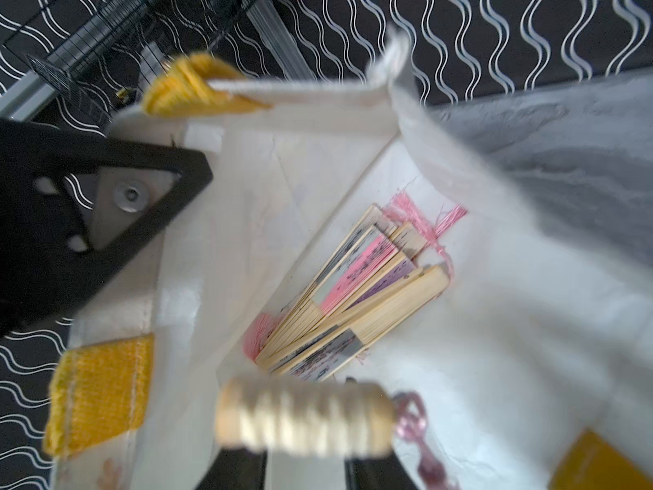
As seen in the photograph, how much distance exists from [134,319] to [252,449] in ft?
0.337

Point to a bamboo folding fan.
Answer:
(305, 417)

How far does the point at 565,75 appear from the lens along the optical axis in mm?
387

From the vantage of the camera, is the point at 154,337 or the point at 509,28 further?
the point at 509,28

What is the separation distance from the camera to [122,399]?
0.409ft

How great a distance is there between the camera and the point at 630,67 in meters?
0.345

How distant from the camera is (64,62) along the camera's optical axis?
1.194 ft

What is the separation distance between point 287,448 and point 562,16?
513 millimetres

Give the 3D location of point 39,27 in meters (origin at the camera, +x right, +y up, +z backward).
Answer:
(-0.397, 0.280, -0.349)

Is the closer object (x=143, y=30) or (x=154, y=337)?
(x=154, y=337)

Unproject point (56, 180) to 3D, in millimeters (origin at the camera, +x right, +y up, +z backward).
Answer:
(-101, 22, -96)

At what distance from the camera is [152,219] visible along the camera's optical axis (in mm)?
119

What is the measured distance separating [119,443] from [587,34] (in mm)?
577

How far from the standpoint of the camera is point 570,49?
1.209ft

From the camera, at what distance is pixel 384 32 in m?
0.460

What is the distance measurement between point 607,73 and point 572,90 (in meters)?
0.039

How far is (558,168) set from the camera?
0.311 metres

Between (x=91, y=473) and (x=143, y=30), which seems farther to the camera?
(x=143, y=30)
